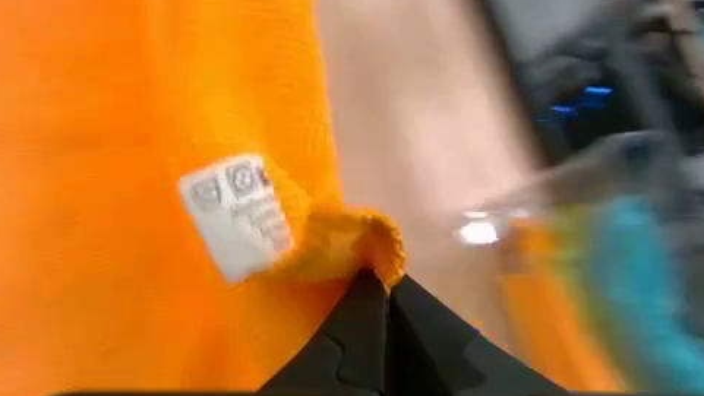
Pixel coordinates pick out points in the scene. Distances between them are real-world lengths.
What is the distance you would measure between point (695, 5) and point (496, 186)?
2805mm

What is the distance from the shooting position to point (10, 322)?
152mm

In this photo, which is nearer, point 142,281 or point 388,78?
point 142,281

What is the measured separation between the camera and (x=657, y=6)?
2.496 m

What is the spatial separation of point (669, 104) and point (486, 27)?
7.900 ft

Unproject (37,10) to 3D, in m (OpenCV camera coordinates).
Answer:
(-0.129, -0.077, 0.193)

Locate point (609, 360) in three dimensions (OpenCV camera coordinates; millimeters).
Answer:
(177, 112, 324)

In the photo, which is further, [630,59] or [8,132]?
[630,59]

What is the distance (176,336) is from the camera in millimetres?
185

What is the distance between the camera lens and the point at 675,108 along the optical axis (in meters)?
2.377

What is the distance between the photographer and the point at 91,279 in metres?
0.172

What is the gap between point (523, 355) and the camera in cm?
33.4

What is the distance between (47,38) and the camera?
192 millimetres

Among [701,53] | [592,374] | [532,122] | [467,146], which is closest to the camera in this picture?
[592,374]

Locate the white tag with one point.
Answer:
(234, 216)

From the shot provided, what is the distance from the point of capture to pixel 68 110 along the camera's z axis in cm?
18.8

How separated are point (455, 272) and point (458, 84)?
0.187 meters
